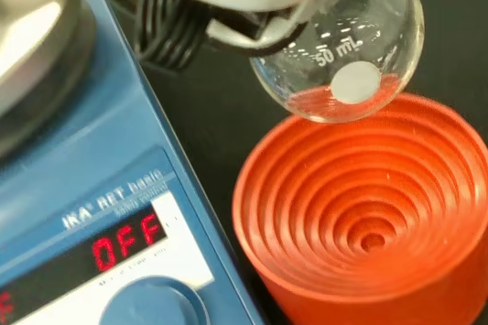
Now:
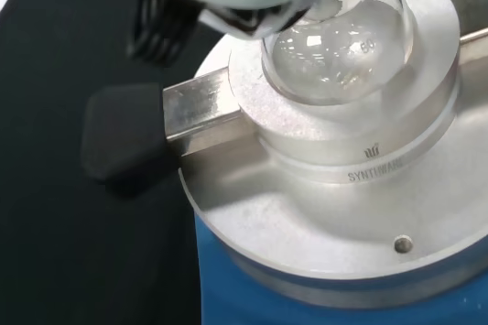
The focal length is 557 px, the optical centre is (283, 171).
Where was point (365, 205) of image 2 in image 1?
out of view
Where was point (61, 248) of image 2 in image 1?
out of view
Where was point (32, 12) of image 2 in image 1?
out of view
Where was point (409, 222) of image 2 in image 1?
out of view
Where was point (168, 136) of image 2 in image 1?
out of view
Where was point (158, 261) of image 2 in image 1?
out of view
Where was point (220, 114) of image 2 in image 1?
out of view
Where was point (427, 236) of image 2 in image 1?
out of view
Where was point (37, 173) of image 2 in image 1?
out of view
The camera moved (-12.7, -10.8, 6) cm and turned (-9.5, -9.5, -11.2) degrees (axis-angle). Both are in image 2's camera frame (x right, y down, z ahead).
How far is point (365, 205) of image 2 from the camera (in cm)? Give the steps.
Same point in image 1: out of view, so can't triangulate
Depth ≈ 18.6 cm
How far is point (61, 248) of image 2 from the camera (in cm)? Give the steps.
Same point in image 1: out of view, so can't triangulate
Depth ≈ 31.0 cm
